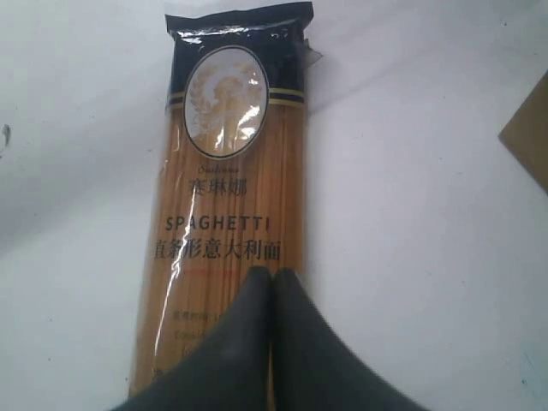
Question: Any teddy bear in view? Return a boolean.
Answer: false

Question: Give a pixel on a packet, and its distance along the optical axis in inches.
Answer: column 227, row 214, 9.0 in

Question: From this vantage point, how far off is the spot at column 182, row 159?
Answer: 9.6 in

